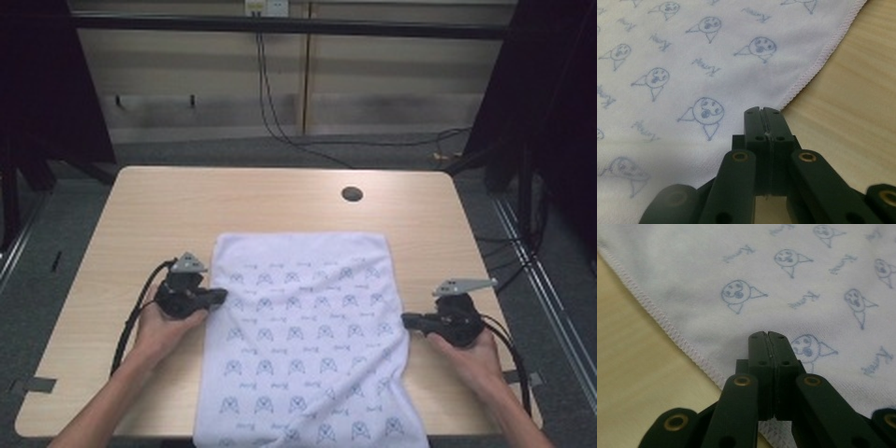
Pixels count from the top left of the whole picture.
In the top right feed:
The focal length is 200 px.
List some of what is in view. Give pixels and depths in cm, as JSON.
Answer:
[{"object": "cloth", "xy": [638, 70], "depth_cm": 17.0}]

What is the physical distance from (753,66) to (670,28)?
0.326 feet

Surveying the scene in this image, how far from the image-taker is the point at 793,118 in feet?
0.44

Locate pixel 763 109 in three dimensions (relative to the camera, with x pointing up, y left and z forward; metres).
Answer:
(0.001, -0.009, 0.109)

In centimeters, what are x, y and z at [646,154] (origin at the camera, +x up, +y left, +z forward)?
(-2.5, 5.9, 12.0)

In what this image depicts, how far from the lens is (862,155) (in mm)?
121

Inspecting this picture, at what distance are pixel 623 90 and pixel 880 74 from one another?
7.65 inches

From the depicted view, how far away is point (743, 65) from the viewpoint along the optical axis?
14.2 centimetres

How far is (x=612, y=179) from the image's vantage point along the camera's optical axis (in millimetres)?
117

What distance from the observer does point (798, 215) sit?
0.07 m

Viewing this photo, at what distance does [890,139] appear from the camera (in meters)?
0.12

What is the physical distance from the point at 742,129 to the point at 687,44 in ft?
0.33

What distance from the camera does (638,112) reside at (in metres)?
0.15

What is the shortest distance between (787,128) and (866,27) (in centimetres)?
12.4

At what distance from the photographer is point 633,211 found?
103 mm
